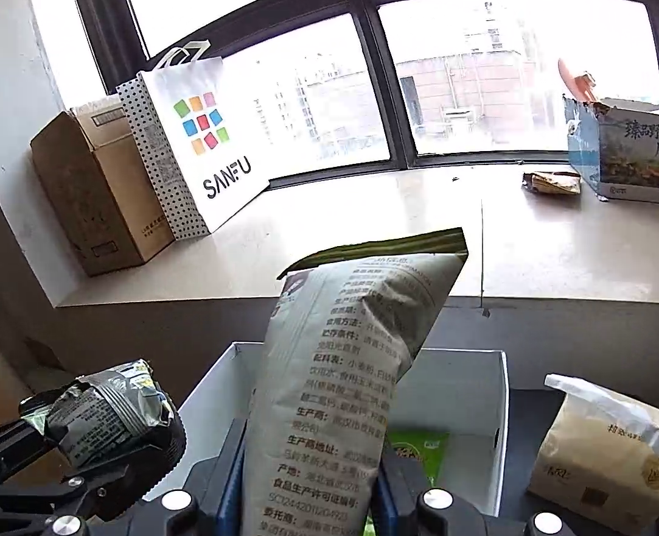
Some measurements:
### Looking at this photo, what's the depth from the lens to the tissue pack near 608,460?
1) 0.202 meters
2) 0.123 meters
1) 0.202 meters

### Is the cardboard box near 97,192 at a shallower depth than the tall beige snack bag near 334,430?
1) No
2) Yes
1) No

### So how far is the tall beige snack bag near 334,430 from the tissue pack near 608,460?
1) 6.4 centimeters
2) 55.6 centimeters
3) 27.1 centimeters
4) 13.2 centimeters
3) 27.1 centimeters

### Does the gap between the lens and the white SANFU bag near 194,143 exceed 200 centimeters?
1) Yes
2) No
2) No

